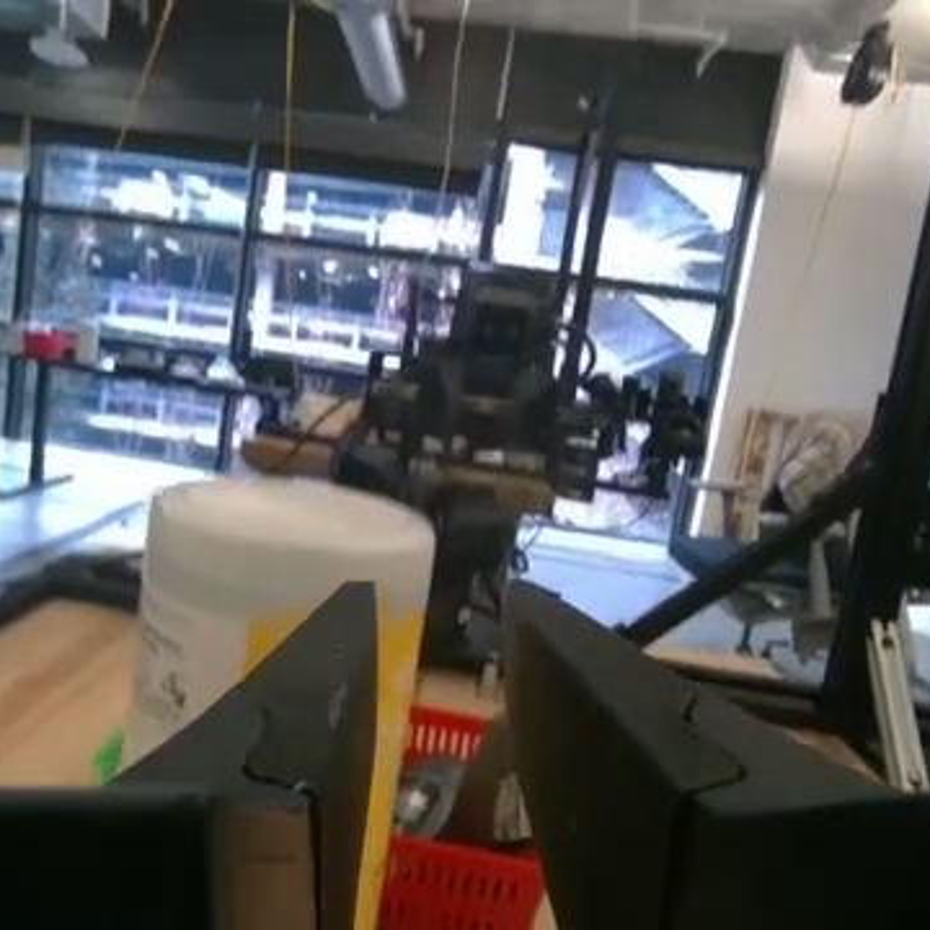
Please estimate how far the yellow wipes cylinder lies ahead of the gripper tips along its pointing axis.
15.1 cm
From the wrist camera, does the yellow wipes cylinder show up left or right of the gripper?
left
